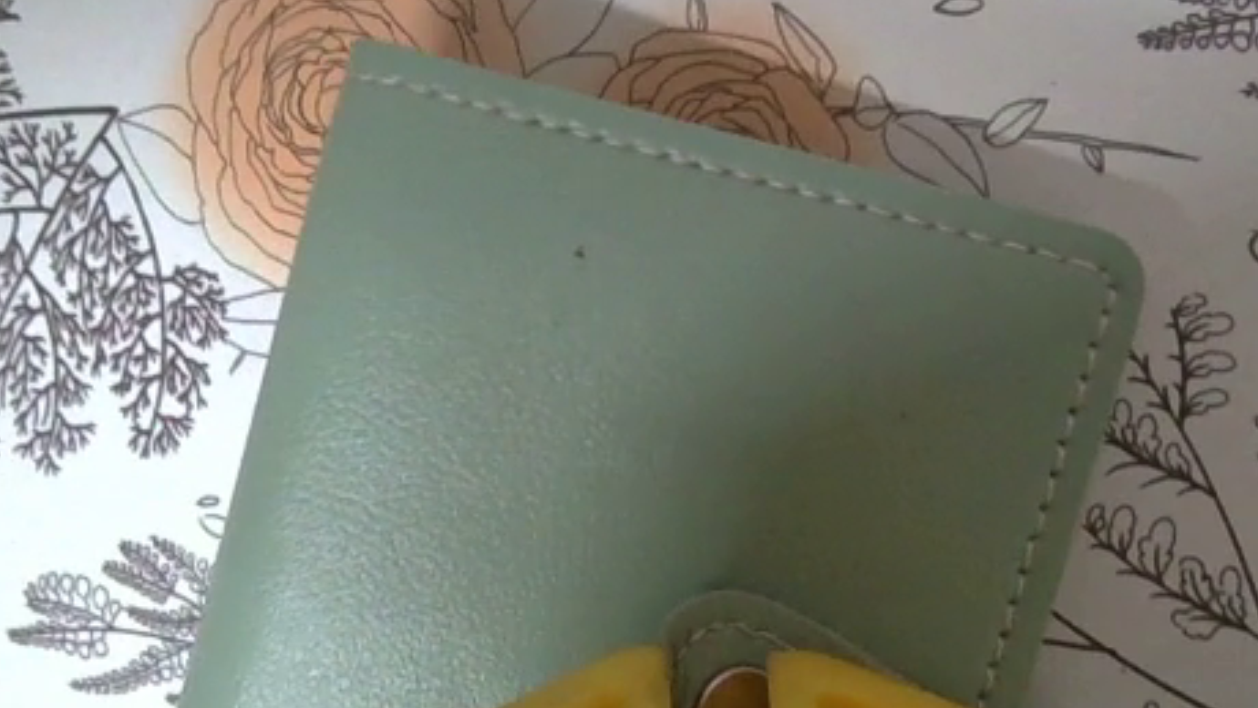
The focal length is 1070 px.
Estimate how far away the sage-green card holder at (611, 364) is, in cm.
9.7
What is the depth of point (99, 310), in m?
0.123
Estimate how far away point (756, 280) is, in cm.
9.3
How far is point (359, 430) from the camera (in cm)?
9.6
